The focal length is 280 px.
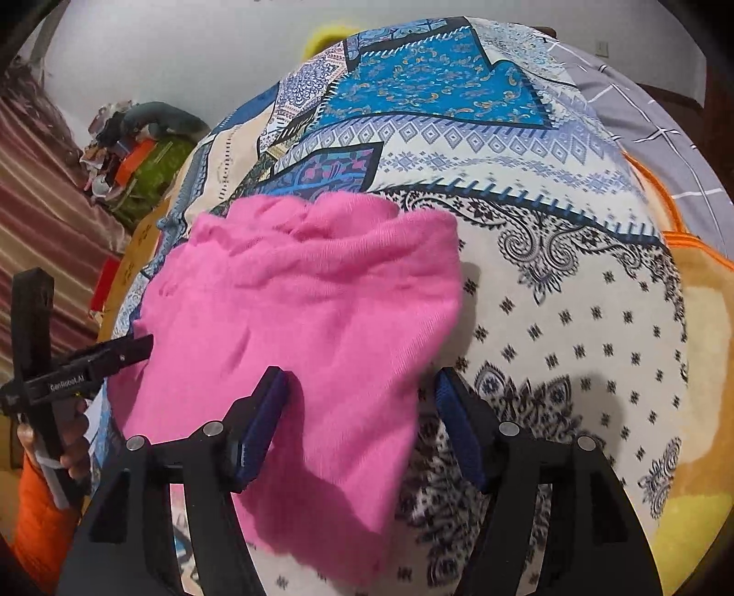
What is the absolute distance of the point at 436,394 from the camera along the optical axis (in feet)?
0.37

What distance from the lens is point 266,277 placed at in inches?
5.07

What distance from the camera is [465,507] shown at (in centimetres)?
8.6

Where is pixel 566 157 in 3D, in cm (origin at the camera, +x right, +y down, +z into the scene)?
(15.6, -11.1, 14.8)

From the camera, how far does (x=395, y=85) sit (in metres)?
0.26

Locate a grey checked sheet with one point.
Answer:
(642, 115)

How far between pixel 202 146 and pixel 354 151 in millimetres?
534

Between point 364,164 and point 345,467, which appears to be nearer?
point 345,467

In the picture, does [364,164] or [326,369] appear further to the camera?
[364,164]

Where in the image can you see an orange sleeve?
[37, 514]

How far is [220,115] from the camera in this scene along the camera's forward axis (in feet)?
3.85

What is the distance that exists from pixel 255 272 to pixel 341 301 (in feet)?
0.16

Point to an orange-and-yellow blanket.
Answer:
(697, 367)

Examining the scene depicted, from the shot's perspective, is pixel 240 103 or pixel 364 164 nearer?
pixel 364 164

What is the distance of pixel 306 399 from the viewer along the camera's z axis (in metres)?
0.10

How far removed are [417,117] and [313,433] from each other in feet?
0.79

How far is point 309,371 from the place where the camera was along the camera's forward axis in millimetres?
110

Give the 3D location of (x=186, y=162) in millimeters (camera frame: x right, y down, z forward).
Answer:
(-442, -363, 561)

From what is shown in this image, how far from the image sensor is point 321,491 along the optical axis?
0.297ft

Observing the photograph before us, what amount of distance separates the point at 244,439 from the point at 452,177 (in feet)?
0.54
